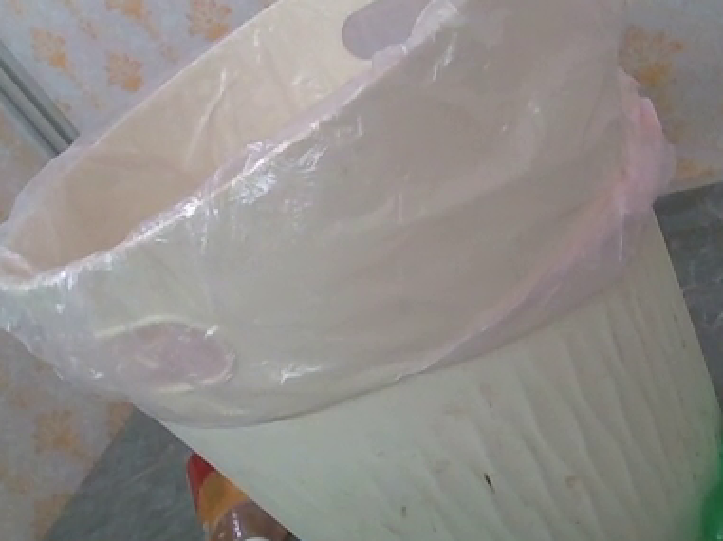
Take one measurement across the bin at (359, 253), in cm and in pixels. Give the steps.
Real span ≈ 22.7 cm
Edge pixels: (32, 350), (657, 231)
Span in pixels = √((657 − 32)² + (350 − 231)²) = 636 px
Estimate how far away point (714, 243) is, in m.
0.53
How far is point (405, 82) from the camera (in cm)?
19.1
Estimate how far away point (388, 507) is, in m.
0.28
